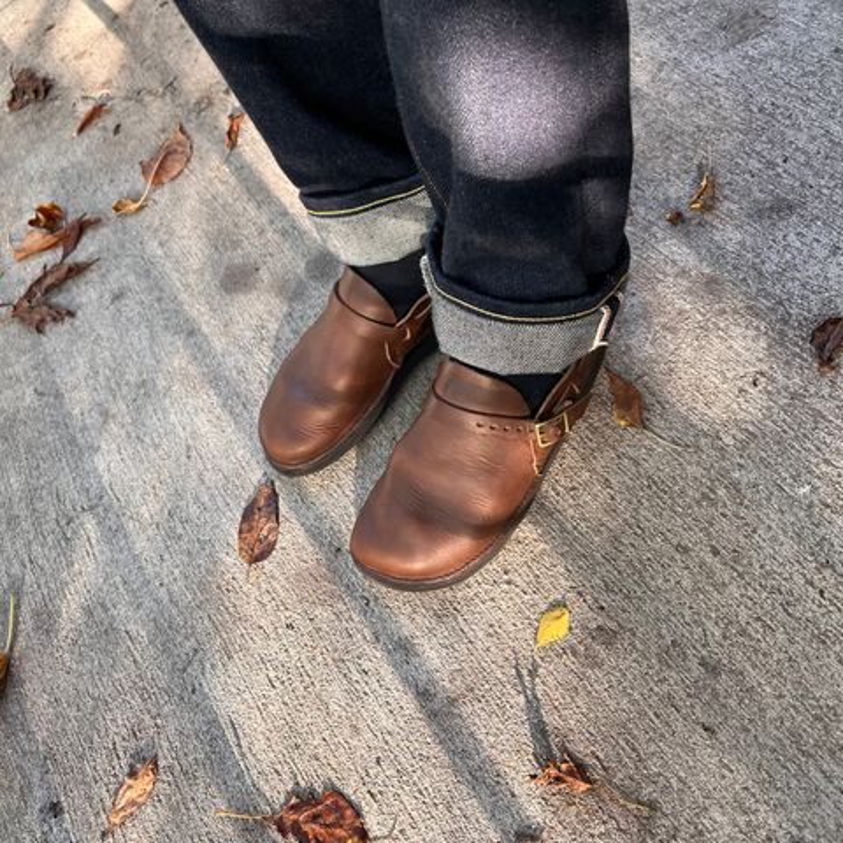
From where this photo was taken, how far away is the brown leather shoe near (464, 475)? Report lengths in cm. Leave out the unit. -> 96.2
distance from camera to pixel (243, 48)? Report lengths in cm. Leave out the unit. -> 90.3
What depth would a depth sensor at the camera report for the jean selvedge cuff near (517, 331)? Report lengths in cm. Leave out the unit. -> 88.7
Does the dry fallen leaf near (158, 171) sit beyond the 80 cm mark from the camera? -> yes
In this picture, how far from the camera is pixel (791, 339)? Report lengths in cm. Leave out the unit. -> 101.9
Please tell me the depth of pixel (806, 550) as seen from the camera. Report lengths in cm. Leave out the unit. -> 92.3
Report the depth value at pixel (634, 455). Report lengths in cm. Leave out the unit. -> 100.7
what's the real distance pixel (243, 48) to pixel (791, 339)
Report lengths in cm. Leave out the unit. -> 46.6
